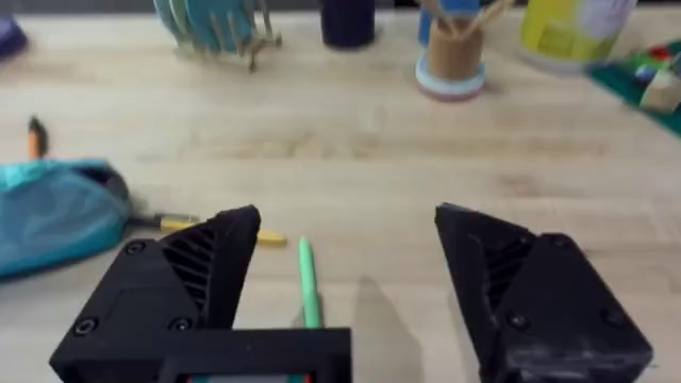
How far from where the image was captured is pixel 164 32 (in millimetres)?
587

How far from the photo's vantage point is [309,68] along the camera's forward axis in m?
0.51

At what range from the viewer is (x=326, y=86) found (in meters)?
0.48

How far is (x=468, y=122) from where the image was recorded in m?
0.42

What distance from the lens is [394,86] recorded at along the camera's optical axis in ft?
1.54

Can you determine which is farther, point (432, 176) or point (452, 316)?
point (432, 176)

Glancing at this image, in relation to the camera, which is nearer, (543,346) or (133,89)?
(543,346)

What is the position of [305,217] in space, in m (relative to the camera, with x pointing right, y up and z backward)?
(-0.036, -0.029, -0.352)

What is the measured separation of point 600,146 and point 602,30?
0.14 m

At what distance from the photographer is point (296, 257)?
0.33 metres

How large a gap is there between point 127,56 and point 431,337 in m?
0.54

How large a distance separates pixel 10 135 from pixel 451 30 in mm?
512

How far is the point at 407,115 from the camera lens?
43.6 centimetres

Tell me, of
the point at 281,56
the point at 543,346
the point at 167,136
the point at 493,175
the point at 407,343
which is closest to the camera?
the point at 543,346

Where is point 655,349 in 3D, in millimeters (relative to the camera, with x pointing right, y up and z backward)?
(213, -113, -267)

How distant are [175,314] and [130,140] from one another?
380 millimetres

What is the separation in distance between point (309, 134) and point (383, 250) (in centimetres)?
16.3

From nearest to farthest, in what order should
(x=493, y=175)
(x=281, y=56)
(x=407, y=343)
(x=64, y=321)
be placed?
(x=407, y=343) → (x=64, y=321) → (x=493, y=175) → (x=281, y=56)

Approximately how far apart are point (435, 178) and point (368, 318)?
0.15 m

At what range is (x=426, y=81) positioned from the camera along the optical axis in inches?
17.57

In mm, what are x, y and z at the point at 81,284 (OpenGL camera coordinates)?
(-217, -81, -319)

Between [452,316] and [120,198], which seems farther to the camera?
[120,198]

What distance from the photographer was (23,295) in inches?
12.46
